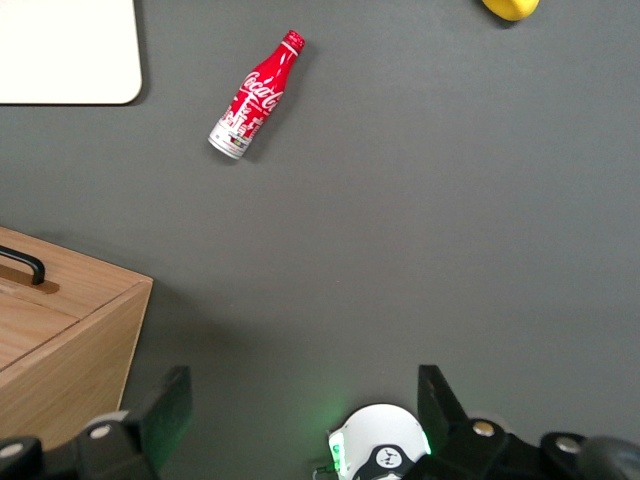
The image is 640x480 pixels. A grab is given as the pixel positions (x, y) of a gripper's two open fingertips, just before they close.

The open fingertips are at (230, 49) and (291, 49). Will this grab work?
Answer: No

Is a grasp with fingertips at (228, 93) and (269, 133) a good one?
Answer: Yes

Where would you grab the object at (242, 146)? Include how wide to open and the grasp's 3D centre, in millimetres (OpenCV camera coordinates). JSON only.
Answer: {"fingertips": [[240, 79], [282, 110]], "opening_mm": 71, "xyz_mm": [-89, -204, 540]}

